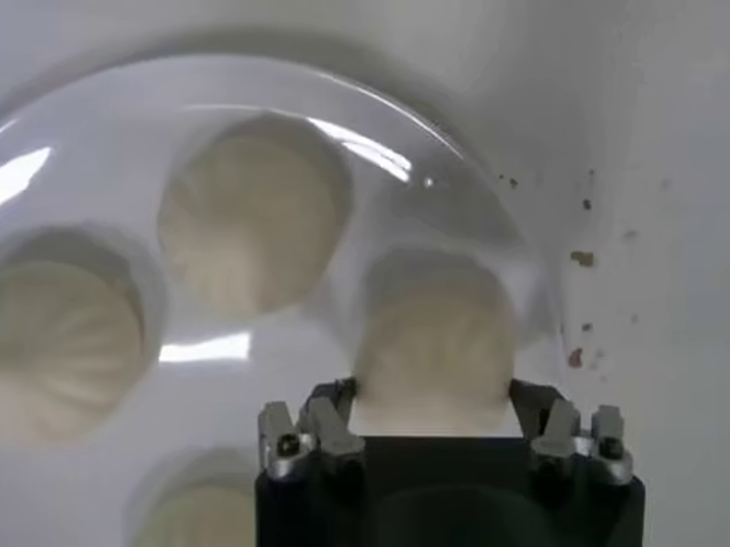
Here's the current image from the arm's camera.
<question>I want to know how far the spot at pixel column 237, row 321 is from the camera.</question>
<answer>About 24.4 centimeters from the camera.</answer>
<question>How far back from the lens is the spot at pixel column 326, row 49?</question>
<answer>Approximately 23.8 centimeters.</answer>
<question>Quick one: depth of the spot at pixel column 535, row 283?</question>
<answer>Roughly 24.0 centimeters from the viewpoint.</answer>
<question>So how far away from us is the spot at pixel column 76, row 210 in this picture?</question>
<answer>Approximately 22.8 centimeters.</answer>
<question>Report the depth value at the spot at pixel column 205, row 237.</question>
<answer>21.7 centimeters from the camera.</answer>
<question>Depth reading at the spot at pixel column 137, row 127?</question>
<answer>Roughly 22.3 centimeters from the viewpoint.</answer>
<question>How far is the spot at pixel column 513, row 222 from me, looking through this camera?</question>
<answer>23.5 centimeters or so.</answer>
